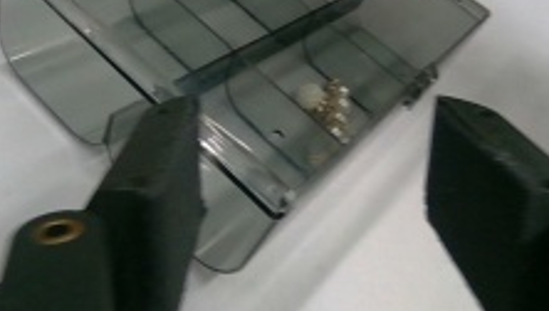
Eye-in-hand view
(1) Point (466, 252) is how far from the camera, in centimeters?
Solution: 8.6 centimeters
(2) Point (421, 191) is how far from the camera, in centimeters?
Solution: 23.8 centimeters
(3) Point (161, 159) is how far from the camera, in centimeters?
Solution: 7.7 centimeters
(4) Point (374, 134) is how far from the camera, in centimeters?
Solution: 25.0 centimeters
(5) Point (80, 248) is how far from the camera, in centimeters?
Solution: 6.2 centimeters
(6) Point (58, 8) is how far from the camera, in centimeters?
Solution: 15.6 centimeters
